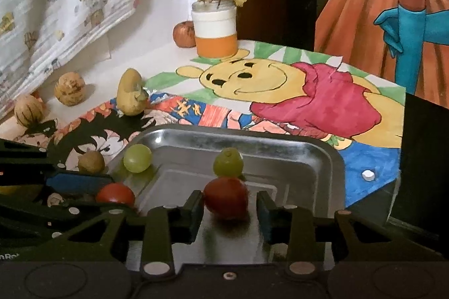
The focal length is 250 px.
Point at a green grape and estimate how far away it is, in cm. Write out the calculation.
Position in the image: (137, 157)
Opposite edges: (137, 144), (137, 173)
Size in the image = 173 - 144 = 29 px
Physical size ≈ 2.7 cm
Depth = focal length * physical size / size in the image = 250 * 2.7 / 29 = 23.3 cm
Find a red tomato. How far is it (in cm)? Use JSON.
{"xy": [226, 193], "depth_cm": 14.6}
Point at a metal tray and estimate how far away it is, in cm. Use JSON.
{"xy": [300, 171], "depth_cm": 20.0}
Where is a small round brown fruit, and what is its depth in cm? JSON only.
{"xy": [91, 162], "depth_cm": 20.7}
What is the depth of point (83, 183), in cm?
16.9
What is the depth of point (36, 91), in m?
0.326
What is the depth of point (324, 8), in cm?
54.9
